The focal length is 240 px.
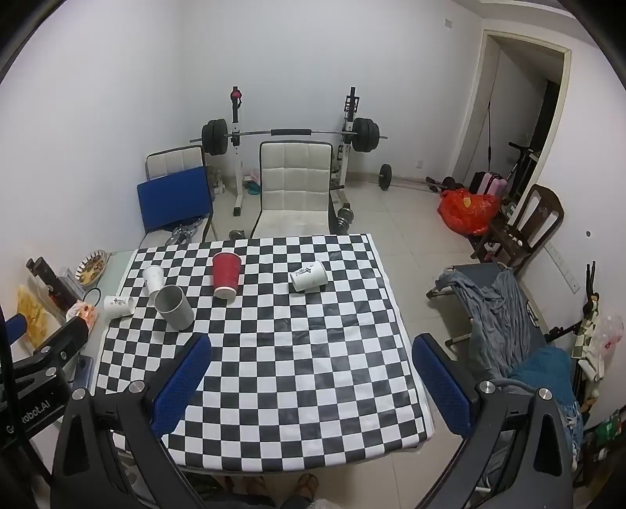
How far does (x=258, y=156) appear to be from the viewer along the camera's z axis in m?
2.37

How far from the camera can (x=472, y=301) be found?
1.30 metres

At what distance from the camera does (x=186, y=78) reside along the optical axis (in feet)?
5.10

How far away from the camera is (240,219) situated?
2.15 m

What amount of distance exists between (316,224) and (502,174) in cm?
343.6

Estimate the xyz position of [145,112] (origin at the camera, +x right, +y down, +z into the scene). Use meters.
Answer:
(-1.109, -1.030, 1.091)

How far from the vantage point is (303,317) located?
668 millimetres

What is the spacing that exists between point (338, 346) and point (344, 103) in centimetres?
236.6

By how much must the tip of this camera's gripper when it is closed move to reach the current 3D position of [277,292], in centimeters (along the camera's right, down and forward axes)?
(-9.9, 4.3, 59.0)

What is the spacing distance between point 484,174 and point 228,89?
10.382 ft

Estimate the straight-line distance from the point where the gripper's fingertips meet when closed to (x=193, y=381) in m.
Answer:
0.07

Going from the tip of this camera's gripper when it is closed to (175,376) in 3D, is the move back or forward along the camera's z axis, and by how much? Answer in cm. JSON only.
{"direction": "back", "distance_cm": 5.9}

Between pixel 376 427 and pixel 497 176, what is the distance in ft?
10.08

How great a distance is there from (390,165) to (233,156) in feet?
6.06

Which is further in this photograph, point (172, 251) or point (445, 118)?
point (445, 118)

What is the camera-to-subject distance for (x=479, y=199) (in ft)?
6.58

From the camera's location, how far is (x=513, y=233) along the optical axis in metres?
1.60

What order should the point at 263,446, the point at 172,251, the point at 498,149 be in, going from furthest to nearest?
1. the point at 498,149
2. the point at 172,251
3. the point at 263,446

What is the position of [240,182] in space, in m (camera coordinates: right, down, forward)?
(-0.734, -0.864, 2.334)

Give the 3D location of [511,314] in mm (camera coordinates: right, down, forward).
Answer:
(1450, 351, 1273)

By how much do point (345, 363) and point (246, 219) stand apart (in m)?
1.85

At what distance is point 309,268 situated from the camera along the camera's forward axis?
70.2 cm

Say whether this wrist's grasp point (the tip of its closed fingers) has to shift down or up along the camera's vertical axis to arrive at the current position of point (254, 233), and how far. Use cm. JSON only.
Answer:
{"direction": "up", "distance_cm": 22.4}

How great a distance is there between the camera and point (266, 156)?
1299 millimetres

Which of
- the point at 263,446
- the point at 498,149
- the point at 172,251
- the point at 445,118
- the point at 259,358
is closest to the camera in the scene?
the point at 263,446

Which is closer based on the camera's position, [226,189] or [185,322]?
[185,322]

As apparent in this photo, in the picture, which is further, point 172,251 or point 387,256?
point 387,256
